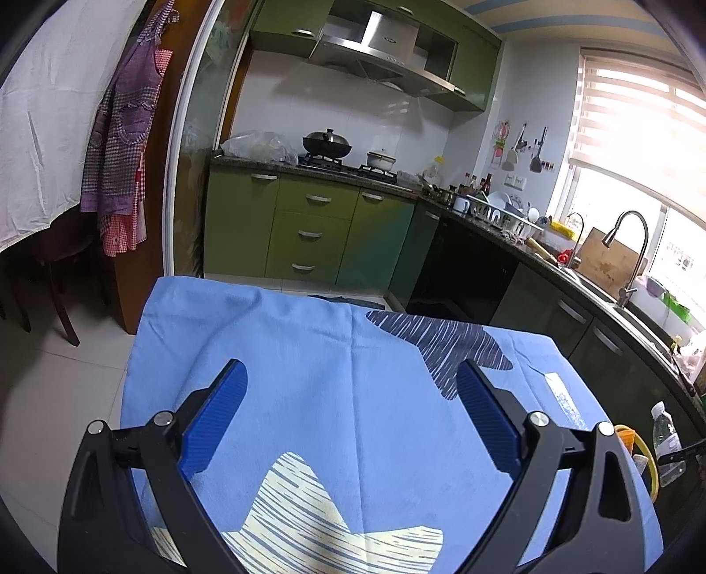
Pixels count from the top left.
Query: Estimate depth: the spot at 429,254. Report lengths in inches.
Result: 59 in.
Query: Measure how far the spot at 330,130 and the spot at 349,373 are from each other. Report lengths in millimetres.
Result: 1663 mm.
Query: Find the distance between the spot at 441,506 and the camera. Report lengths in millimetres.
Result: 153 mm.
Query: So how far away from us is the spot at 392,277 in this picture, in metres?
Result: 1.87 m.
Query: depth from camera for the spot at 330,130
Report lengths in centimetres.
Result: 151 cm.
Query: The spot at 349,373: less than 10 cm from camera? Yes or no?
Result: No.
